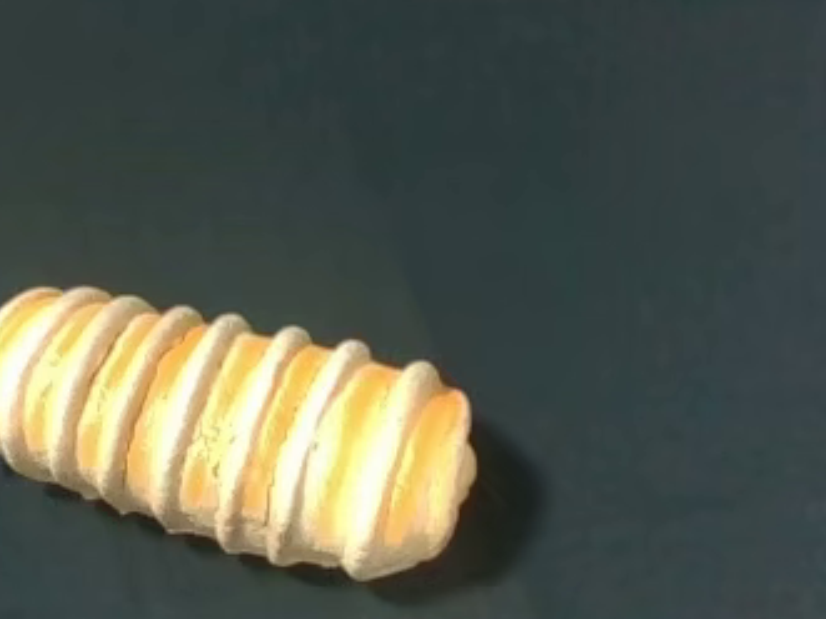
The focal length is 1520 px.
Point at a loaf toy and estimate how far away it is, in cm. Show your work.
Pixel: (283, 448)
Edges: (189, 532), (240, 319)
Span in the image = √((240 − 189)² + (532 − 319)²) = 219 px
True span ≈ 6.1 cm
Distance = focal length × true span / span in the image = 1520 × 6.1 / 219 = 42.3 cm
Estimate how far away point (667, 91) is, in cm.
53.2
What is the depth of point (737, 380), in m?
0.450
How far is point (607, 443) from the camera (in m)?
0.438
